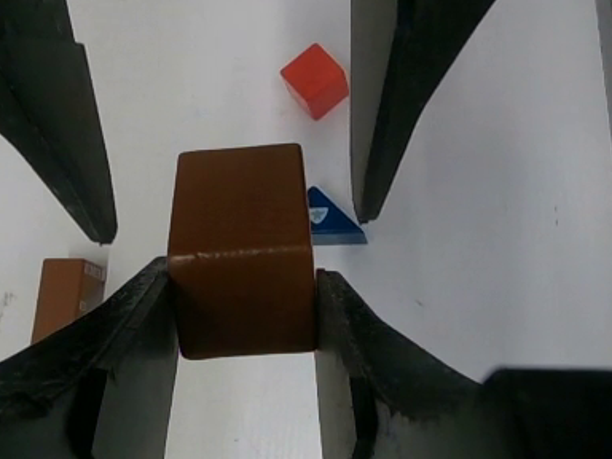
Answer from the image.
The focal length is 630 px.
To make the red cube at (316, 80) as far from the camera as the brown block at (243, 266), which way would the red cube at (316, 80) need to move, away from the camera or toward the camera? Toward the camera.
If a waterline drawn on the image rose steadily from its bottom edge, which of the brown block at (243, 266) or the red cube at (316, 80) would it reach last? The red cube.
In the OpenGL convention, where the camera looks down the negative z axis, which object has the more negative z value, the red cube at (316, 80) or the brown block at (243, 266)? The red cube.
